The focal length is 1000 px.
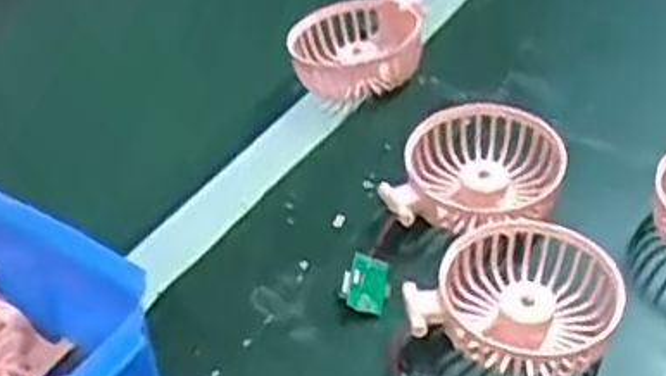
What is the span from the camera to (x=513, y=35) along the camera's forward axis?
96.1cm

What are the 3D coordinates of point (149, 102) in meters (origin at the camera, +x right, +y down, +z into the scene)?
(-0.226, -0.105, 1.241)

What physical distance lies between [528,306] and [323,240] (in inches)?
4.84

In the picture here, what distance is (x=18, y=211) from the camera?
48.9 centimetres

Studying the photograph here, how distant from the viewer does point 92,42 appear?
1.21 metres

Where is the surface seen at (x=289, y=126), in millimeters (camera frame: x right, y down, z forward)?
(-28, -39, 636)

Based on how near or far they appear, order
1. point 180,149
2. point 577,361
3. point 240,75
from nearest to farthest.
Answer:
1. point 577,361
2. point 240,75
3. point 180,149

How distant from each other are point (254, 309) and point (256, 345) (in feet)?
0.07

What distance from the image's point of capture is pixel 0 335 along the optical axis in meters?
0.48

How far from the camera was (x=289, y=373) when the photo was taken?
1.635 ft

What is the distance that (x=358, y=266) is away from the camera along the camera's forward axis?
52.3cm

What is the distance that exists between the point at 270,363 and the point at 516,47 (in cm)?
56.2

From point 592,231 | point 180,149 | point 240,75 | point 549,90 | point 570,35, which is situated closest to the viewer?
point 592,231

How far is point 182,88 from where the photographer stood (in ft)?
3.91

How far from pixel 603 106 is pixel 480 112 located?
0.47 meters

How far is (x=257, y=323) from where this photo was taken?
20.44 inches

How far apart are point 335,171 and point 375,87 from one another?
0.08 meters

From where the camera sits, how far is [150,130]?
127.4cm

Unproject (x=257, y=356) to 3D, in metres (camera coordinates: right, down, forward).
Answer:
(-0.038, 0.085, 0.506)

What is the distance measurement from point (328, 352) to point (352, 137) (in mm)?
174

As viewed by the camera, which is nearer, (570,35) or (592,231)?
(592,231)

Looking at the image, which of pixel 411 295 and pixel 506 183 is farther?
pixel 506 183
